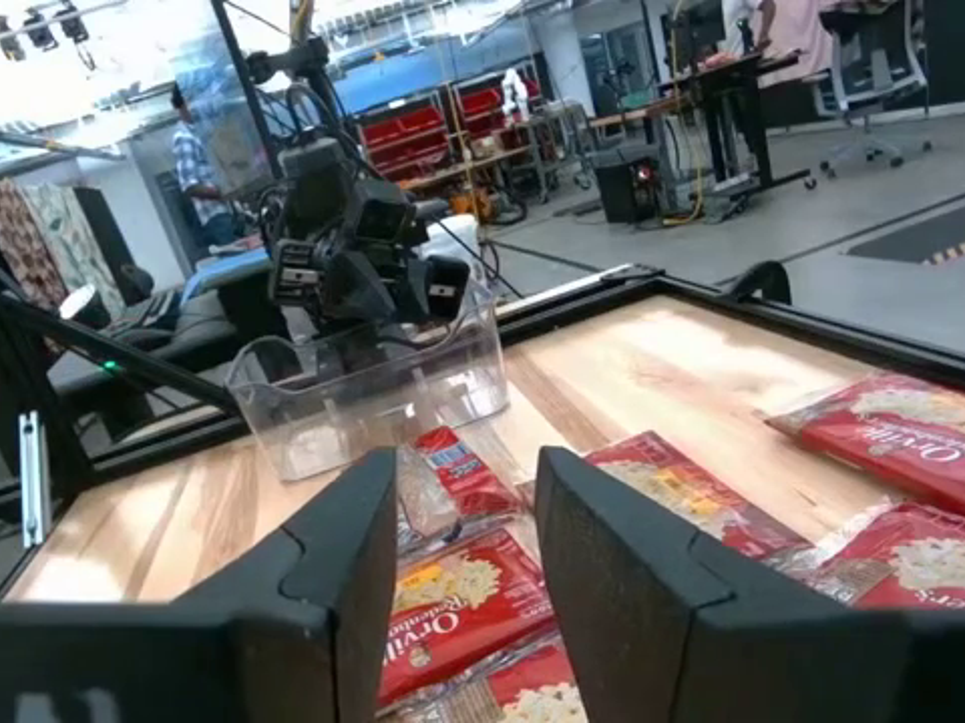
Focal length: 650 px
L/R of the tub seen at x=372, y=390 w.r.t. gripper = left
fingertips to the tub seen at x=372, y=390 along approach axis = 39 centimeters
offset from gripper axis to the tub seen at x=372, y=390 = 3 centimeters to the left, 15 centimeters down
